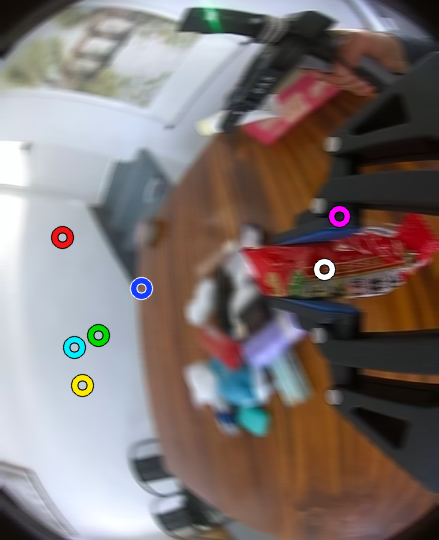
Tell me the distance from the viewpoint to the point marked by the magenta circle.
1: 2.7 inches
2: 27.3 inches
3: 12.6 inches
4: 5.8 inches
1
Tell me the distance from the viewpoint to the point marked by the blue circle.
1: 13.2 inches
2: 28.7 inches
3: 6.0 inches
2
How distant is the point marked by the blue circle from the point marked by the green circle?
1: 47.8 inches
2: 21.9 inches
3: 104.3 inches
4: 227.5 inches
1
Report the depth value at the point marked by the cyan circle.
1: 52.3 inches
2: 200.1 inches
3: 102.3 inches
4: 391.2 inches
1
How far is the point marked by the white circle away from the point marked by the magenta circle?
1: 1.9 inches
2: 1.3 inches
2
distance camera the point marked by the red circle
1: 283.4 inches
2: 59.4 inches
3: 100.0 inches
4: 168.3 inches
2
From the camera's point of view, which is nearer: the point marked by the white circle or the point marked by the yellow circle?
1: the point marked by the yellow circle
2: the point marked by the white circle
2
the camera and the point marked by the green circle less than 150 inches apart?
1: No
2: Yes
2
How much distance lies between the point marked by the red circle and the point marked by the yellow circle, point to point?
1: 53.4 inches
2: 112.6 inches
1
